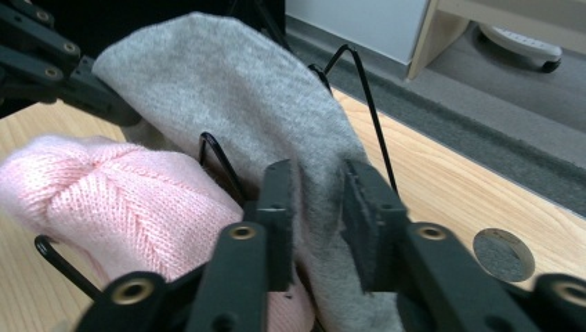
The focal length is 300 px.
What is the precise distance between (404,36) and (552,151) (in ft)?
2.310

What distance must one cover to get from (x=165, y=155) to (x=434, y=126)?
4.071ft

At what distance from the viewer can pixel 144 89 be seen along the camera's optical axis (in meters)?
0.152

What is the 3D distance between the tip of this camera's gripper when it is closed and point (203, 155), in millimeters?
54

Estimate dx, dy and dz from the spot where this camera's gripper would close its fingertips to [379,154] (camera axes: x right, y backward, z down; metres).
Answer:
(0.090, -0.229, -0.020)

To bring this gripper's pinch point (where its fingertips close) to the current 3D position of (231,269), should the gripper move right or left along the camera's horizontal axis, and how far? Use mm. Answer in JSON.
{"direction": "left", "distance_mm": 20}

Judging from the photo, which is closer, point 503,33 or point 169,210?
point 169,210

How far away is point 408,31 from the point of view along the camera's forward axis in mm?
1236

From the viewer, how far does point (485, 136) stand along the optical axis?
3.736 feet

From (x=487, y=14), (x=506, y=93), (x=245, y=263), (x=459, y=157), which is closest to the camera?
(x=245, y=263)

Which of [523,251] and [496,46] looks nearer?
[523,251]

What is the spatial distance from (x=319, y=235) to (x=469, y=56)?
5.597 ft

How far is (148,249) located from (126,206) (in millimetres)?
14

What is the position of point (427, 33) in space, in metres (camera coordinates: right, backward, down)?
(0.549, -1.211, -0.534)

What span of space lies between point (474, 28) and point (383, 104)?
2.780 feet

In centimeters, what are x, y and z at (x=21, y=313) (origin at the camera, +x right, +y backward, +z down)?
(-22.3, -24.6, 12.1)

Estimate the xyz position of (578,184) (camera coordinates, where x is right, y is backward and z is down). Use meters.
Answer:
(0.949, -0.991, 0.063)

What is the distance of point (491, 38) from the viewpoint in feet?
4.686

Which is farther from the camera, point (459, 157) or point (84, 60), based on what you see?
point (459, 157)

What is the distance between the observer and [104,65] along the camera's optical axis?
159 mm

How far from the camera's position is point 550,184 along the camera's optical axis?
99.5 cm

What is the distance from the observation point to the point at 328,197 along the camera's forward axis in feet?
0.349

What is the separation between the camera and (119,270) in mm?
79

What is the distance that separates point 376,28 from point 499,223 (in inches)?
49.04

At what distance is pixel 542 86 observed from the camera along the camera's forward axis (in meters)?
1.301

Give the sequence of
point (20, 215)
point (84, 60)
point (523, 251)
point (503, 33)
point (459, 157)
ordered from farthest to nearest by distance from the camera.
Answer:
point (503, 33)
point (459, 157)
point (523, 251)
point (84, 60)
point (20, 215)

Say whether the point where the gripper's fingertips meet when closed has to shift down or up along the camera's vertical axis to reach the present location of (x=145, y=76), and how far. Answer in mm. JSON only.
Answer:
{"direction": "up", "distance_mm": 51}
